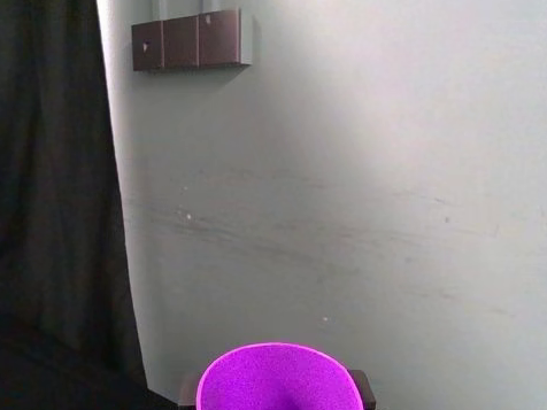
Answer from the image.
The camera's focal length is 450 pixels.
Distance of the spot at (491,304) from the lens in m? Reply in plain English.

Maybe 0.650 meters.

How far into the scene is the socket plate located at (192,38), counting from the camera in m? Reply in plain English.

0.812 meters from the camera.

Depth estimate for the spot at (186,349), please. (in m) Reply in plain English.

Close to 1.002 meters.

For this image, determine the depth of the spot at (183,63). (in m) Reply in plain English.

It's about 0.834 meters away.

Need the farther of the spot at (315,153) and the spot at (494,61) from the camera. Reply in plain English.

The spot at (315,153).

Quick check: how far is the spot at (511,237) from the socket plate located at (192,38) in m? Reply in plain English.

Best guess: 0.606 meters.

